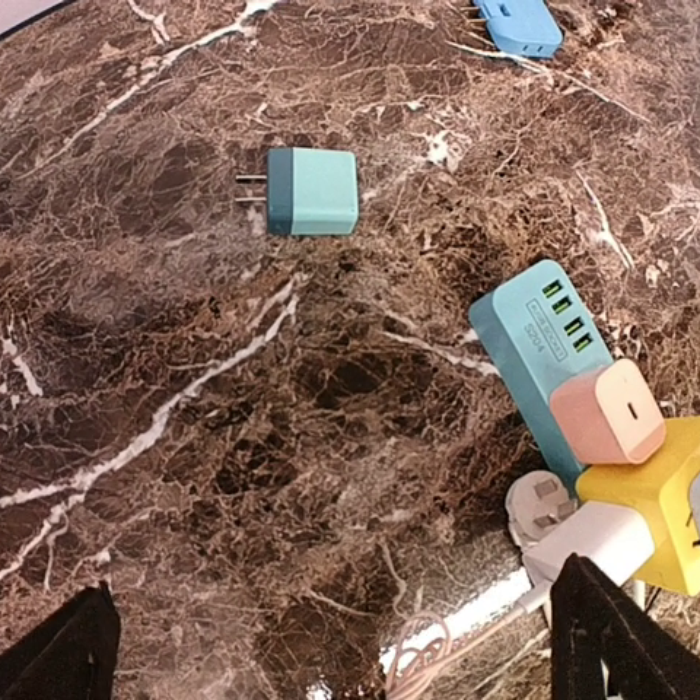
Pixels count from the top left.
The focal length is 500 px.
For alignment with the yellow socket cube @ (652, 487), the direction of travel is right.
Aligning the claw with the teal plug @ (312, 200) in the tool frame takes 0.3cm to the right and 5.9cm up.
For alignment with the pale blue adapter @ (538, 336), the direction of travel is right.
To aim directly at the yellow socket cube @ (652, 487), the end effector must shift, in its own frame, down.
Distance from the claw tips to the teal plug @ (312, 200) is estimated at 19.0cm.
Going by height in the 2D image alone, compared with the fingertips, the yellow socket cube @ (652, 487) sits higher.
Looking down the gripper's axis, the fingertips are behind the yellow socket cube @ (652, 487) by 6.0cm.
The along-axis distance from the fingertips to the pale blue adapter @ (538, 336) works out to 14.5cm.
